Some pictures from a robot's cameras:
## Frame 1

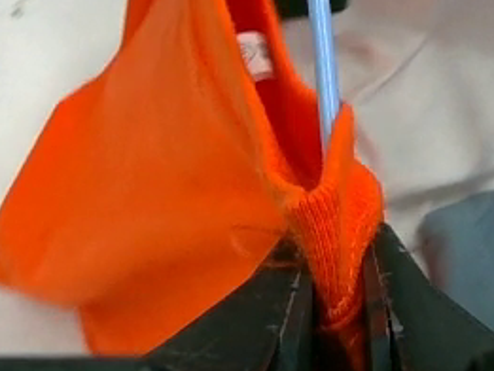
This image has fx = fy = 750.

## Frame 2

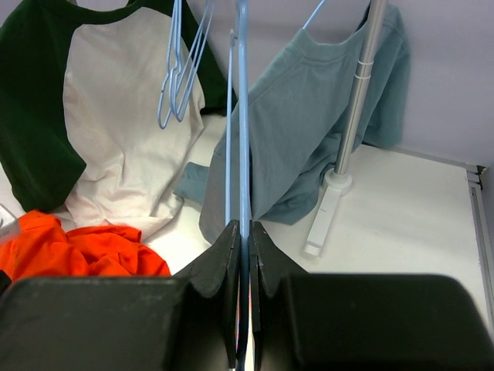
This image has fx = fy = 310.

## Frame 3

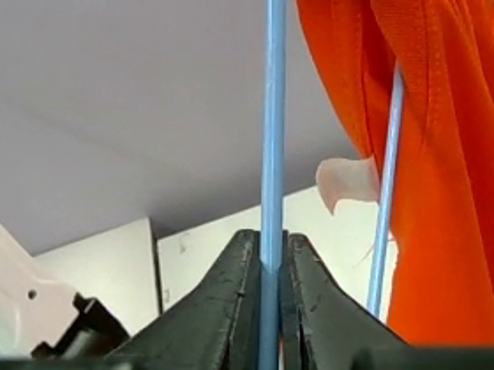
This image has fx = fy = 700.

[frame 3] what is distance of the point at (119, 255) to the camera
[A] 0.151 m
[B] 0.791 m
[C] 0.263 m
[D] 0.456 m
B
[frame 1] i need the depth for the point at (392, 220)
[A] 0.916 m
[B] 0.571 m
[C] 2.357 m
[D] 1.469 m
B
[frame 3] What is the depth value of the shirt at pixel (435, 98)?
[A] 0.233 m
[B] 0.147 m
A
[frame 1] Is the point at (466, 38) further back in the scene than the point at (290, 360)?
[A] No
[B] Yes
B
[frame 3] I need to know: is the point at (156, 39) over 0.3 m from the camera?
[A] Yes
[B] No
A
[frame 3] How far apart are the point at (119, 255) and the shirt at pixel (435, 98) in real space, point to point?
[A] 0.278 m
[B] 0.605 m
B
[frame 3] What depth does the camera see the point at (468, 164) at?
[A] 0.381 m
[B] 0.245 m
B
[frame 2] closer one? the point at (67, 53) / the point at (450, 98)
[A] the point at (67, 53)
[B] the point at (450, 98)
A
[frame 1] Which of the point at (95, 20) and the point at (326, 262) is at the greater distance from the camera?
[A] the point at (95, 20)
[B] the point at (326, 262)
A
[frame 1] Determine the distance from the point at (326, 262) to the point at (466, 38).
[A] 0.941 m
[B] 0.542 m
B
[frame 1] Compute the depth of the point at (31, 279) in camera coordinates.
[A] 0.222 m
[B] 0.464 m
B
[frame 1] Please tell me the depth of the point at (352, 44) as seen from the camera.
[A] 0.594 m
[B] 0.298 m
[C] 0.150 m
A
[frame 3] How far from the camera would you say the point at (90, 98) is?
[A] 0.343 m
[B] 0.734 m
B
